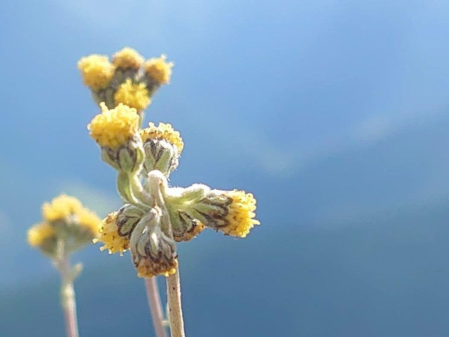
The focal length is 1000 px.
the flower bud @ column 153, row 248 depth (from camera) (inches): 3
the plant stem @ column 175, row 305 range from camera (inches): 3
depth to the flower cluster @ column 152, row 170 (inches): 3
